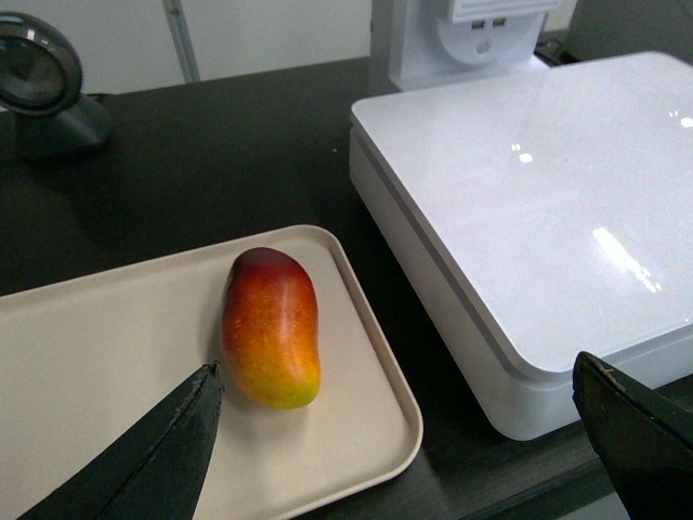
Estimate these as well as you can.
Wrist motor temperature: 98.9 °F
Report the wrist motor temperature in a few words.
98.9 °F
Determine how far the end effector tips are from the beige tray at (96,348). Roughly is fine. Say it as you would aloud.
twelve inches
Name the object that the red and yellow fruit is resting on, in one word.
Tray
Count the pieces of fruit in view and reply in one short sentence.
There is one piece of fruit.
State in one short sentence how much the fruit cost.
I can't tell the fruit's price from a photo.
